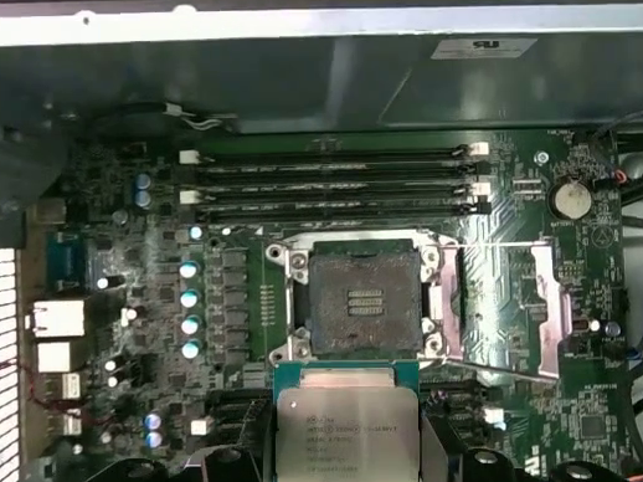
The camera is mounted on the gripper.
**What's the length of the vector from the cpu at pixel 346,420 to the open socket at pixel 359,301 (inches)? Answer in a sentence.**
Measured in 3D, the distance from the cpu at pixel 346,420 to the open socket at pixel 359,301 is 4.6in.

**Answer this for the image: the open socket at pixel 359,301 closer to the camera than the cpu at pixel 346,420?**
no

**Let me check the distance from the surface at 83,122 to the surface at 96,393. Measure in inches. Answer in a sentence.**
The surface at 96,393 lies at a distance from the surface at 83,122 of about 5.5in.

**Looking from the camera, how much further away is the surface at 96,393 than the surface at 83,122 (inches)? Answer in a sentence.**
The depth of the surface at 96,393 exceeds that of the surface at 83,122 by 1.7in.

**From where this photo was taken, how far away is the surface at 299,142 (inches)? Answer in a sentence.**
The surface at 299,142 appears at a camera distance of 10.4in.

**Which of the surface at 437,344 and the surface at 184,73 is at the front, depth-wise? Answer in a sentence.**
Out of the surface at 437,344 and the surface at 184,73, closest to the camera is the surface at 184,73.

**What's the distance to the surface at 122,313 from the camera position (inches)? Answer in a sentence.**
In camera coordinates, the surface at 122,313 has a depth of 10.1in.

**What distance is the surface at 430,114 from the camera at (inches)? Answer in a sentence.**
The z-distance from the camera to the surface at 430,114 is 9.4in.

